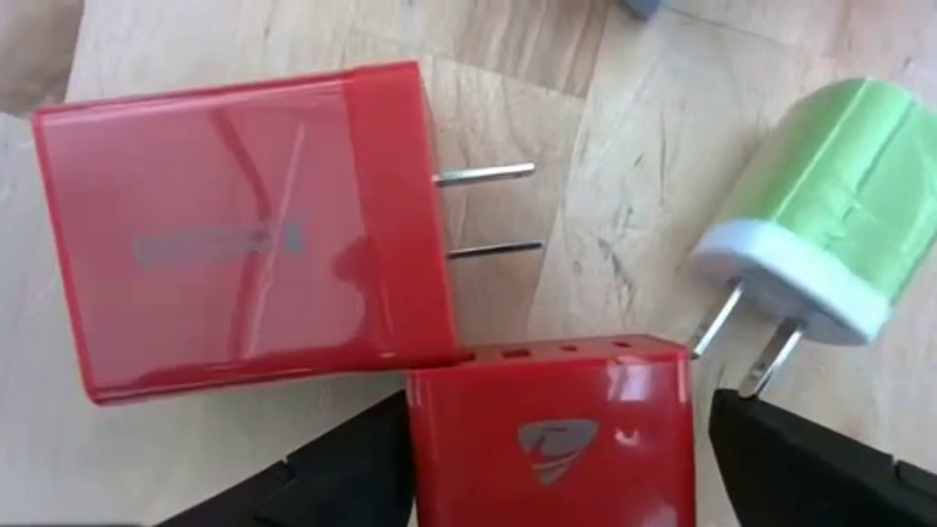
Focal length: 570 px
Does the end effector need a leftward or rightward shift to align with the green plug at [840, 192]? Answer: Right
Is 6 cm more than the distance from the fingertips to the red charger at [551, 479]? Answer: Yes
